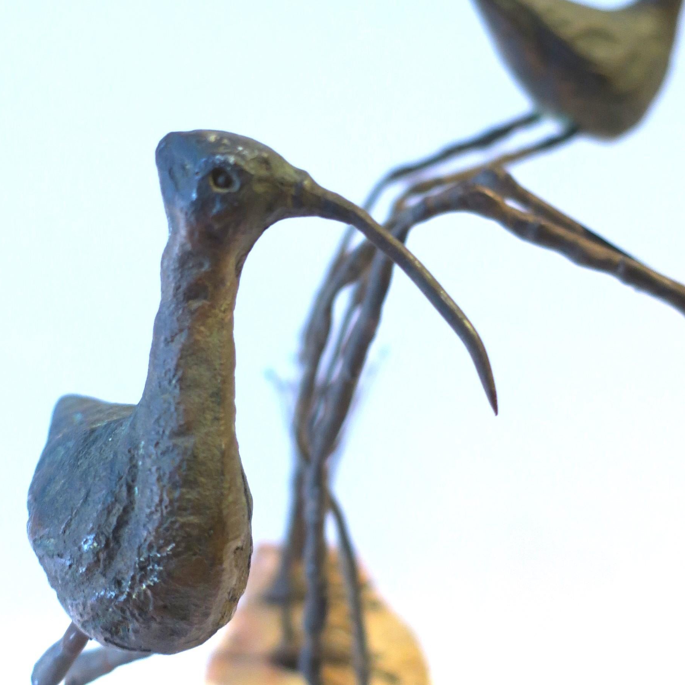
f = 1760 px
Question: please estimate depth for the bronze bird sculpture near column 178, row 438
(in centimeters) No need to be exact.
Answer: 25 centimeters

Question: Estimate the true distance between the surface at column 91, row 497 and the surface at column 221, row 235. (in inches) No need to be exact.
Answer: 2 inches

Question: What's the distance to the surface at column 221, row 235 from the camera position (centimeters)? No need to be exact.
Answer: 25 centimeters

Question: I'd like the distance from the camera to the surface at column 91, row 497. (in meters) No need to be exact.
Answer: 0.27 meters

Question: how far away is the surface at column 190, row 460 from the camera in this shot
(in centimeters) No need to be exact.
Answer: 25 centimeters

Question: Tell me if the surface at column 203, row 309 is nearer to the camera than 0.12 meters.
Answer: no

